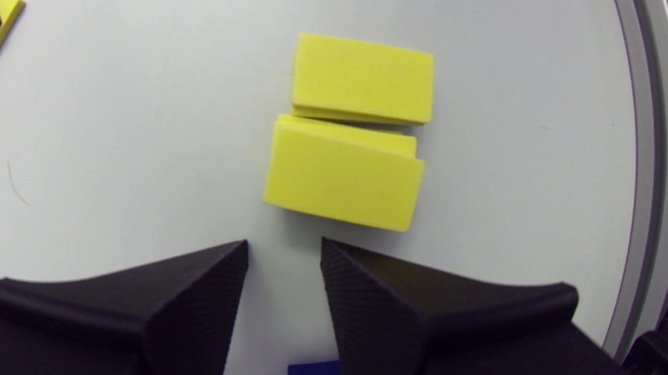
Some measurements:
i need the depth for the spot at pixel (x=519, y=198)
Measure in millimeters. 125 millimeters
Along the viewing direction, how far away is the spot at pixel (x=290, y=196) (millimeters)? 89 millimeters
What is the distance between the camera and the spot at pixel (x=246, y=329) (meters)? 0.117 meters
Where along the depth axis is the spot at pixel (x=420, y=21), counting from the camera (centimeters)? 10.9 centimeters
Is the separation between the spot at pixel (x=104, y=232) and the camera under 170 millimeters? Yes
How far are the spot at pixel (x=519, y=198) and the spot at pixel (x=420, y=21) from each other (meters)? 0.080 meters
